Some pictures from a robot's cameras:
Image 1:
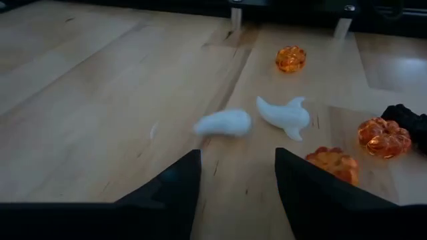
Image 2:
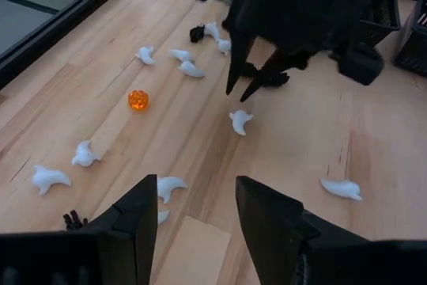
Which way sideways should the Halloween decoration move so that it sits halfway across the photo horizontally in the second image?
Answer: Right
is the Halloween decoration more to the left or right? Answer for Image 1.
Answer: Right
